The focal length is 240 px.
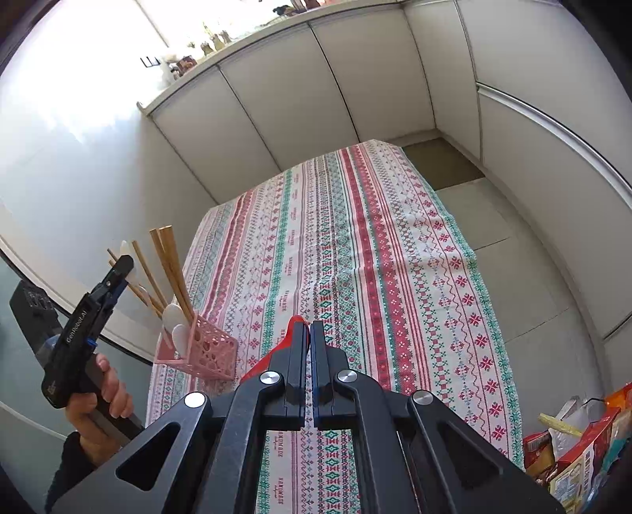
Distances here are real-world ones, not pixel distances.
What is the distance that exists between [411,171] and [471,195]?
0.492 metres

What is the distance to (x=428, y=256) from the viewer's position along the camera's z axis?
31.3 cm

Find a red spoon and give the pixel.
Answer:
[285, 341]

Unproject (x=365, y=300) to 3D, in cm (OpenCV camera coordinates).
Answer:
(7.7, 4.5, 32.6)

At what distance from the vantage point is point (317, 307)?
34.8 cm

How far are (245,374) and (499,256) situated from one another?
0.730 m

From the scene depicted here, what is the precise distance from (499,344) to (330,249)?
0.303 meters

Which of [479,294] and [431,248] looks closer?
[479,294]

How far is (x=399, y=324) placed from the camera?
285mm

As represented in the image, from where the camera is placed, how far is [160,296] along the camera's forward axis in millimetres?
293

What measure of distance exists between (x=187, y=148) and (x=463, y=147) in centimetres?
125.2

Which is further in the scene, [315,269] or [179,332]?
[315,269]

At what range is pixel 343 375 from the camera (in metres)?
0.078

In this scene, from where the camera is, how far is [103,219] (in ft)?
1.804

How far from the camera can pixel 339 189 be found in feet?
1.644

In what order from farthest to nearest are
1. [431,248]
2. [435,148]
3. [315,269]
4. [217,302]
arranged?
[435,148]
[217,302]
[315,269]
[431,248]

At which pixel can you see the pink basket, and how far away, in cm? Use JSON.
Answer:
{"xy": [209, 352], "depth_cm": 30.0}

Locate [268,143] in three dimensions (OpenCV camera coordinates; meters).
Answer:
(-0.187, -0.565, 0.996)

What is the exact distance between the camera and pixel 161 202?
0.836 meters

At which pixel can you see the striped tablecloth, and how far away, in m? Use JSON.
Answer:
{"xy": [356, 257], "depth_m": 0.379}
